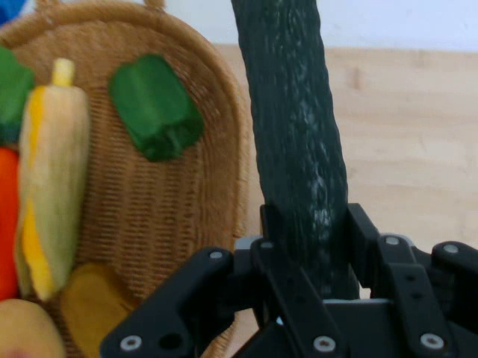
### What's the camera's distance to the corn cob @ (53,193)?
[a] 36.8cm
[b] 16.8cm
[a]

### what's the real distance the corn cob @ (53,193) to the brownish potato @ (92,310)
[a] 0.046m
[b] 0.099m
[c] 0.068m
[b]

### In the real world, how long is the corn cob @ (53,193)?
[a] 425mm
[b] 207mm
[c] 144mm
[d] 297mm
[b]

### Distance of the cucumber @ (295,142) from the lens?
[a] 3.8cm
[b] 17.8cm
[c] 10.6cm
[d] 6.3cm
[b]

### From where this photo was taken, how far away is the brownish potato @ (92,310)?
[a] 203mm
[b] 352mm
[b]

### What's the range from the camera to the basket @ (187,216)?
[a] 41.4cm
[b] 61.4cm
[a]

